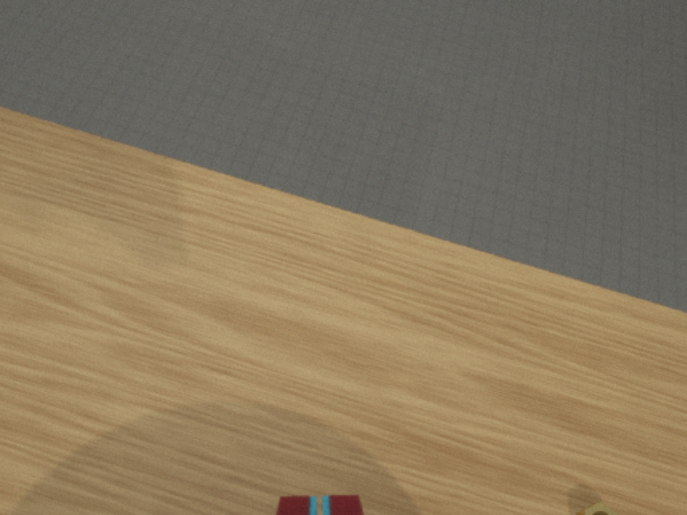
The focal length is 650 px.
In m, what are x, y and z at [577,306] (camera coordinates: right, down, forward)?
(0.102, 0.022, 0.283)

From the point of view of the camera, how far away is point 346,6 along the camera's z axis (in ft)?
5.426

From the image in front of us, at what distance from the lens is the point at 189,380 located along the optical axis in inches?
9.46

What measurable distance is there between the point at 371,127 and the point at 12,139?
1.214 meters

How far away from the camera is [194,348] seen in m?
0.247

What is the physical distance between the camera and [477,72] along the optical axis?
1598 millimetres

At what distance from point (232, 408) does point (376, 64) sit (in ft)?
4.682

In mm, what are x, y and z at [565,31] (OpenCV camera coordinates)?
(587, -599, 1731)

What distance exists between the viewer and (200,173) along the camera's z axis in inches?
11.38

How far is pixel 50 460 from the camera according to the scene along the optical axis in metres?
0.218

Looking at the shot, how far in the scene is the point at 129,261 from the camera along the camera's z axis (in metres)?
0.261

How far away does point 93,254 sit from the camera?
0.855ft

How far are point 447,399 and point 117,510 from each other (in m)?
0.126

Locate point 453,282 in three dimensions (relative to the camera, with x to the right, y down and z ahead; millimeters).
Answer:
(47, 11, 280)

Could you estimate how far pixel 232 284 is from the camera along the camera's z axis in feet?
0.864
